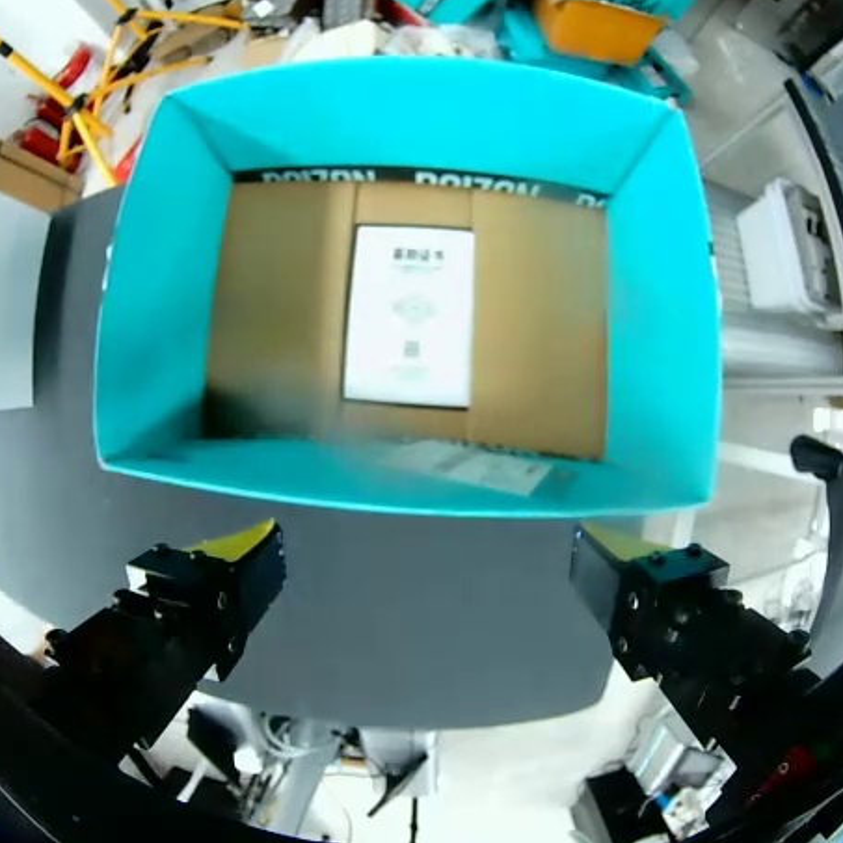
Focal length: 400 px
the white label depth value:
34 centimeters
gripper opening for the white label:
11 centimeters
